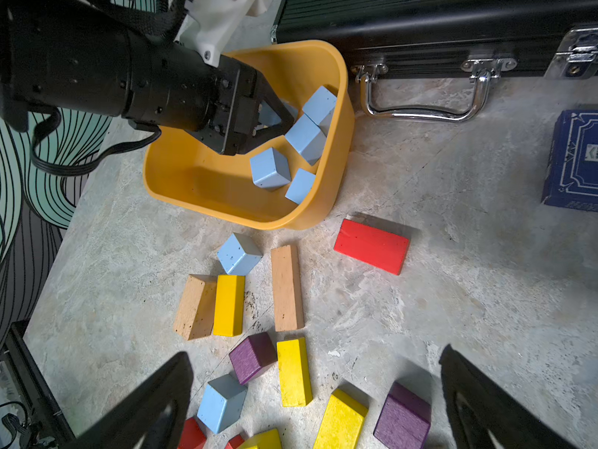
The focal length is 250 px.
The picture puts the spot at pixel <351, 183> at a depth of 0.25m.
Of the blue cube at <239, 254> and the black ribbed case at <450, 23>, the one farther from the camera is the blue cube.
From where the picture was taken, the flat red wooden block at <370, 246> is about 0.21m away.
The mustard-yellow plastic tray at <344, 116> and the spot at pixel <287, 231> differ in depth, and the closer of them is the mustard-yellow plastic tray at <344, 116>.
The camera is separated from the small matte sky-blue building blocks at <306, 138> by 0.24m.
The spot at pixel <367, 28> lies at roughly 0.21m from the camera.
